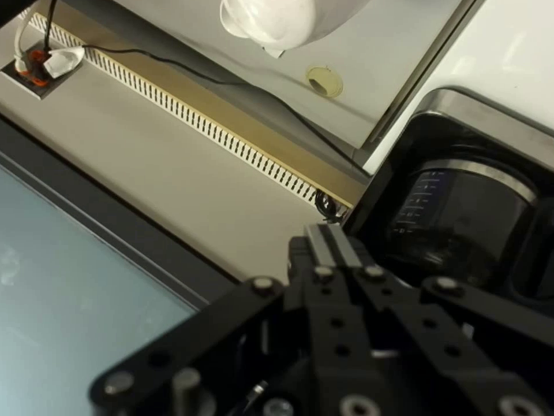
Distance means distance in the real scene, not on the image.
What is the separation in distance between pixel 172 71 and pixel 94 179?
10.98 inches

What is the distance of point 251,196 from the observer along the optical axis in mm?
800

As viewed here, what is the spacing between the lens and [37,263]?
77.7cm

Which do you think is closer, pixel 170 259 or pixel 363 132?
pixel 170 259

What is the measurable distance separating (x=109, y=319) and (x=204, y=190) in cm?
29.3

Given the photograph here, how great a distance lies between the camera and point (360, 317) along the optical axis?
0.337 ft

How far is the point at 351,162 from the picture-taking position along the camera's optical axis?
0.796m

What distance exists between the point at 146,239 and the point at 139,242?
0.013 meters

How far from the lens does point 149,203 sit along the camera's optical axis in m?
0.760

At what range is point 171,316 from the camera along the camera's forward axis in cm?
77.4

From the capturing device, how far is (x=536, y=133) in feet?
1.440

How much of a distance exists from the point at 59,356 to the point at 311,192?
0.536 meters

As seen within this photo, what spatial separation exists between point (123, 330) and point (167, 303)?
89 mm

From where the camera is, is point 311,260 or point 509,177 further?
point 509,177

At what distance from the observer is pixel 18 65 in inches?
33.57

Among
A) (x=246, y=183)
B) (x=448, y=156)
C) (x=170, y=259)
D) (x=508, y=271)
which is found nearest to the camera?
(x=508, y=271)

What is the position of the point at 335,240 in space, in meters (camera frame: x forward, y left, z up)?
(0.158, -0.021, -0.012)

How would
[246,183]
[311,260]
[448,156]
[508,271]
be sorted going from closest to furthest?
[311,260], [508,271], [448,156], [246,183]

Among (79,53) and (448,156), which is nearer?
(448,156)

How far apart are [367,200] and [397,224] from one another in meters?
0.046

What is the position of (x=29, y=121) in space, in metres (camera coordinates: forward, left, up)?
(0.805, 0.488, 0.172)

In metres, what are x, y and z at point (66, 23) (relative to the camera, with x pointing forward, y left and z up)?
(0.904, 0.464, 0.407)

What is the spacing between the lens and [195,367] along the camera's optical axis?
0.090 meters
